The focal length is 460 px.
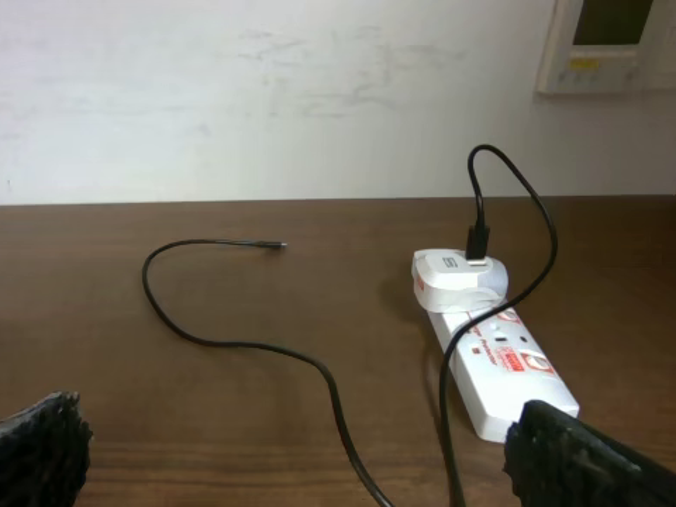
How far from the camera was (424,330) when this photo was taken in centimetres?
39.5

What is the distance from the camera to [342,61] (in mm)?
548

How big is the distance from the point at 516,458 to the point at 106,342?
1.138 feet

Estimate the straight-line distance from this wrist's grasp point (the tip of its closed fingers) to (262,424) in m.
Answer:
0.224

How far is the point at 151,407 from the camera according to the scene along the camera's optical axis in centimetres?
30.6

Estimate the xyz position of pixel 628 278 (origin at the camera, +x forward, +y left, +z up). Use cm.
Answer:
(48.5, -29.3, -2.5)

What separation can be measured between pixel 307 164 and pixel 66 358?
0.375 meters

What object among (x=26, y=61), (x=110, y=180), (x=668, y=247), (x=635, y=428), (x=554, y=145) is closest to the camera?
(x=635, y=428)

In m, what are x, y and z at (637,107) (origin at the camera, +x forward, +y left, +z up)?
(0.617, -0.385, 0.188)

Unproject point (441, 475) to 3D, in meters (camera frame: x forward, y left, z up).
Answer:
(0.277, -0.061, -0.132)

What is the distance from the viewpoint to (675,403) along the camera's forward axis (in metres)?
0.337

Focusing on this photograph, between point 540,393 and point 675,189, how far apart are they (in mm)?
550

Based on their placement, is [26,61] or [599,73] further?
[599,73]

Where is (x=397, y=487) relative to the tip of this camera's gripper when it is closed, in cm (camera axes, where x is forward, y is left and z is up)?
(17.4, -4.2, -10.2)

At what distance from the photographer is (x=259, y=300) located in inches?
16.55

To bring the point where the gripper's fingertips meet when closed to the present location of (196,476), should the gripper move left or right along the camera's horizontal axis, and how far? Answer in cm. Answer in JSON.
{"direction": "left", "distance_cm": 7.6}

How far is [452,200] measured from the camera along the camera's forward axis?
2.099ft

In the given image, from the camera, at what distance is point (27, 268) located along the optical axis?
0.453m

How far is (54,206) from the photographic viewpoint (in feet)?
1.925

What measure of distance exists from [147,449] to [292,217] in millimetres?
351

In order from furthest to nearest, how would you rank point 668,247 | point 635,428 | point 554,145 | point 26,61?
1. point 554,145
2. point 668,247
3. point 26,61
4. point 635,428

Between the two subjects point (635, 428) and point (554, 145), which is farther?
point (554, 145)

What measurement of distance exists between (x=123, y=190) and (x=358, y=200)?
319 mm

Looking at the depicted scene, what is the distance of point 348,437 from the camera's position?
29.5 cm

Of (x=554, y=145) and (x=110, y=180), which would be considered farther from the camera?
(x=554, y=145)

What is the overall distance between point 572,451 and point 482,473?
22.9 centimetres

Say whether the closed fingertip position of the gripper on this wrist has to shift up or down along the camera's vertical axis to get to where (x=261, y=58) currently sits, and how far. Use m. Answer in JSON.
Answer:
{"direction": "up", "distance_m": 0.267}
